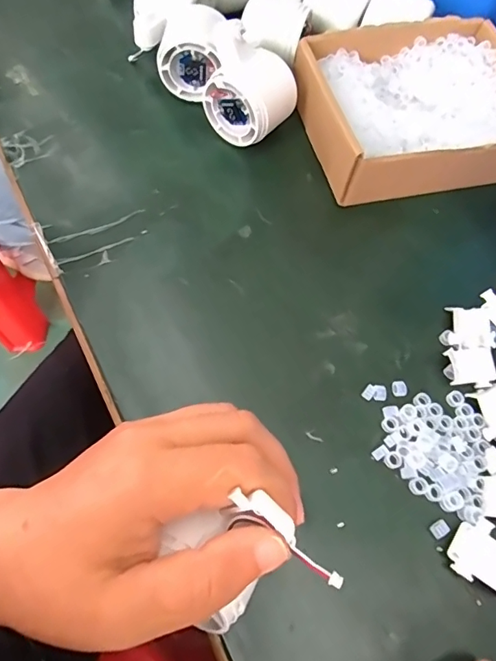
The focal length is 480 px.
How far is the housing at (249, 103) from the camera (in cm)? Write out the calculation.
Opposite edges: (213, 129), (287, 65)
True span ≈ 7.5 cm
Apparent span = √((287 - 213)² + (129 - 65)²) = 98 px
Distance = focal length · true span / apparent span = 480 · 7.5 / 98 = 36.7 cm
